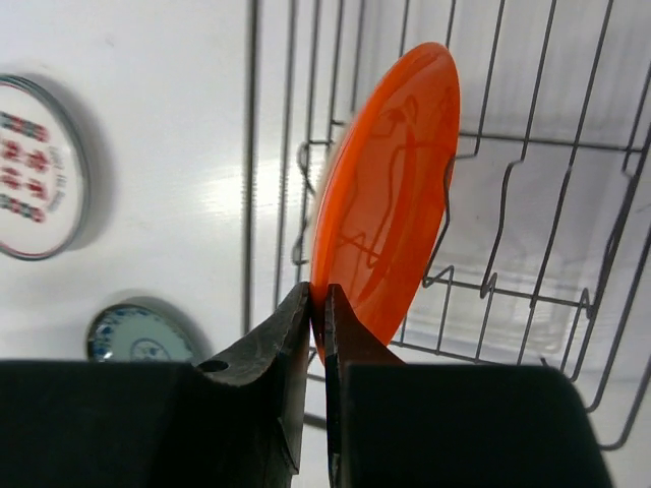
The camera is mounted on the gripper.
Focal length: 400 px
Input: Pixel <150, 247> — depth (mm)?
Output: ~399 millimeters
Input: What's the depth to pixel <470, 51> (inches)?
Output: ~10.9 inches
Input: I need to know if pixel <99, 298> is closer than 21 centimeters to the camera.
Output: nope
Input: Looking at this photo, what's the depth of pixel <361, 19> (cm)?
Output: ~29.2 centimeters
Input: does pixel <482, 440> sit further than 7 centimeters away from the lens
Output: nope
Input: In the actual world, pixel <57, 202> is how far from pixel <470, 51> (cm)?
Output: ~40.5 centimeters
